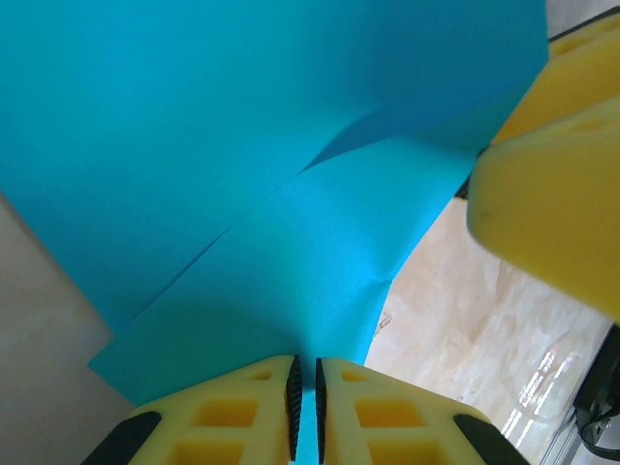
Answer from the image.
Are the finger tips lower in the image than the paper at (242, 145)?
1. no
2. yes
2
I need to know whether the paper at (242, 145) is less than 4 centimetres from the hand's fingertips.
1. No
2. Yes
1
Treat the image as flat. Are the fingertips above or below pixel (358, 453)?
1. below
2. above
2
